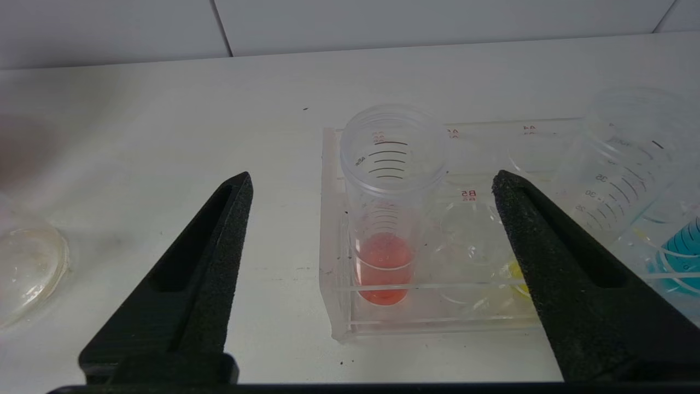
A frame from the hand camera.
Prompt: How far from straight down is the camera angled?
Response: Approximately 34 degrees.

